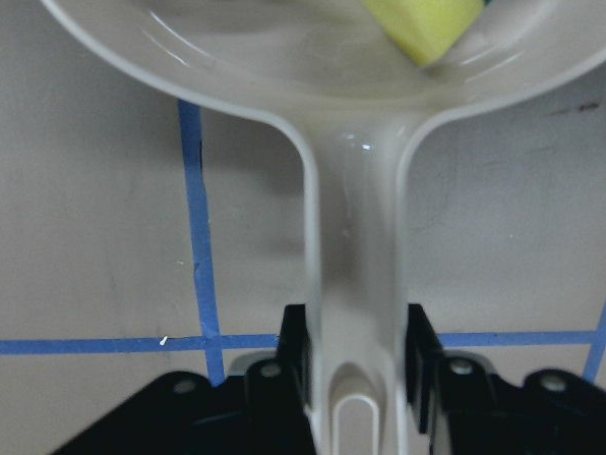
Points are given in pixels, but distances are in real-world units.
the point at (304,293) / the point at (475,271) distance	0.093 m.
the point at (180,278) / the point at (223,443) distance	0.160 m.
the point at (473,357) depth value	0.111 m.
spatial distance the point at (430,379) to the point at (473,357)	0.012 m.
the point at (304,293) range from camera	0.254 m.
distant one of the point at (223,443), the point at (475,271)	The point at (475,271).
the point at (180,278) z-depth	0.249 m.
